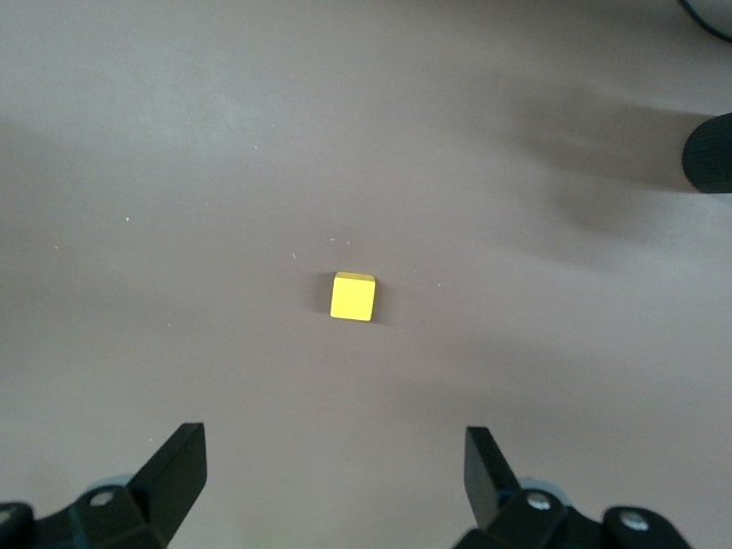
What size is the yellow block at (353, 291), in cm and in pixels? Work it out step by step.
Real size ≈ 5.4 cm
Edge pixels: (350, 318), (356, 274)
Size in the image = √((356 − 350)² + (318 − 274)²) = 44 px
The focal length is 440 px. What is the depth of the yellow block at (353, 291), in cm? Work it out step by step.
Distance = focal length × real size ÷ size in the image = 440 × 5.4 ÷ 44 = 54.0 cm
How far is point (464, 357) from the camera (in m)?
0.597
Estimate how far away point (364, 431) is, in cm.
61.5
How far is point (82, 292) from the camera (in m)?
0.582
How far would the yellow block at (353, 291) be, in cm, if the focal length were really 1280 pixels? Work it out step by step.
Distance = focal length × real size ÷ size in the image = 1280 × 5.4 ÷ 44 = 157.1 cm
